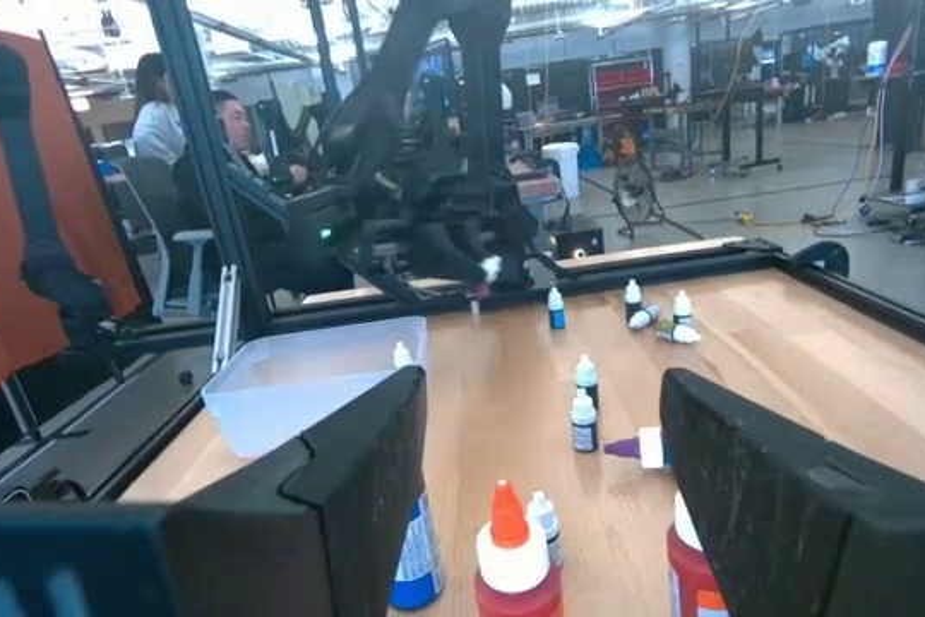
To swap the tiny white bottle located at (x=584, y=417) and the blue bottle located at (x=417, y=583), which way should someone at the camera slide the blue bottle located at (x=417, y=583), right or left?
right

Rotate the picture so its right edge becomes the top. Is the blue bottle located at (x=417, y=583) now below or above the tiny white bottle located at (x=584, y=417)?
below

